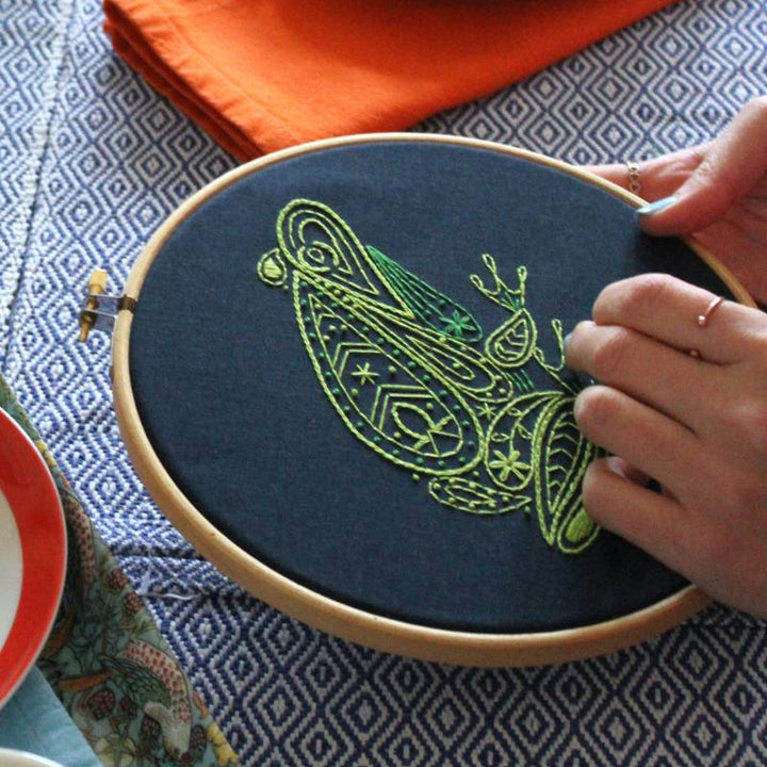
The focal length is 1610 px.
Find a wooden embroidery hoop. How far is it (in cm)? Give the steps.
Position in the image: (331, 607)
Endpoints: (134, 272), (566, 661)
Size in the image = √((566 − 134)² + (661 − 272)²) = 581 px
Actual size ≈ 16.8 cm
Depth = focal length × actual size ÷ size in the image = 1610 × 16.8 ÷ 581 = 46.6 cm
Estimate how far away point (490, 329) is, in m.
0.512
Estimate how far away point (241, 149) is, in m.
0.634
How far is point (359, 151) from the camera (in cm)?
54.8
